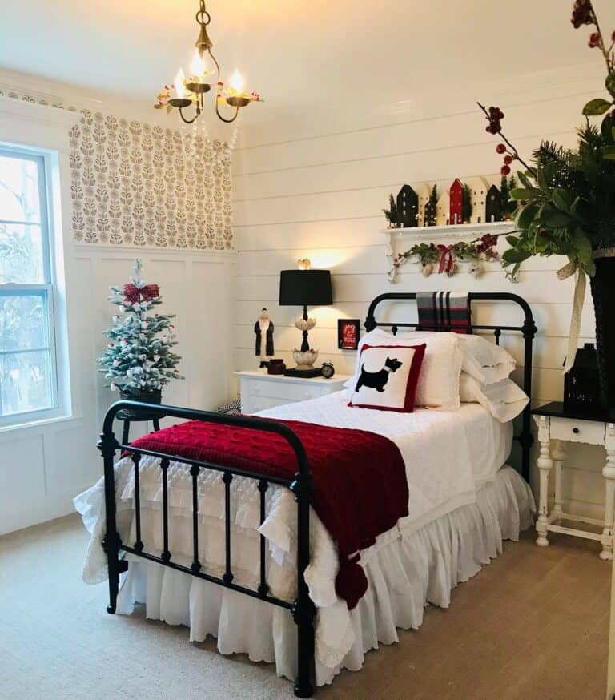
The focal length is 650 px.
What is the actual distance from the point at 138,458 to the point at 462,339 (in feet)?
6.11

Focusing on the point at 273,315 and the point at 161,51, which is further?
the point at 273,315

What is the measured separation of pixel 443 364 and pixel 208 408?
7.37 feet

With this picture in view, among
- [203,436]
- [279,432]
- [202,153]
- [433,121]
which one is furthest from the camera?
[202,153]

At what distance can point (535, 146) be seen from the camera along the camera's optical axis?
147 inches

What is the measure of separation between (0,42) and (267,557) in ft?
9.21

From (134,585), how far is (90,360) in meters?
1.78

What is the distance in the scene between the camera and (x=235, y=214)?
521cm

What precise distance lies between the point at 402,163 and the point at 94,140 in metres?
2.01

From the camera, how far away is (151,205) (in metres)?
4.59

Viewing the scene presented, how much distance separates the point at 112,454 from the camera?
9.28 feet

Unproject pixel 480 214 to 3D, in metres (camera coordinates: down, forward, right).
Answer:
(-0.82, 3.95, 1.05)

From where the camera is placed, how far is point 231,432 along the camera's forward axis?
9.13 feet

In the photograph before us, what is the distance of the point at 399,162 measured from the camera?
4.29 metres

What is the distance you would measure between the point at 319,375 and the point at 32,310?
1.91 metres

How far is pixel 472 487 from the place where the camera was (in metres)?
3.15

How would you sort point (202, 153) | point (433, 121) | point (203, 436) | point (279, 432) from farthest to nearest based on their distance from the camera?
1. point (202, 153)
2. point (433, 121)
3. point (203, 436)
4. point (279, 432)

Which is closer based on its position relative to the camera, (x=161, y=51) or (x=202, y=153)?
(x=161, y=51)

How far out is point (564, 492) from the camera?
3.85m

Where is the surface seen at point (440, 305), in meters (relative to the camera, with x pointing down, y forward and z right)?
(-0.28, 4.08, 0.83)

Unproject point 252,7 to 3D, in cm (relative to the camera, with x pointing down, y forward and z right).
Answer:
(-149, 283, -24)

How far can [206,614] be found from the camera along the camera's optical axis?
2.62 meters

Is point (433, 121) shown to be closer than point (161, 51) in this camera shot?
No
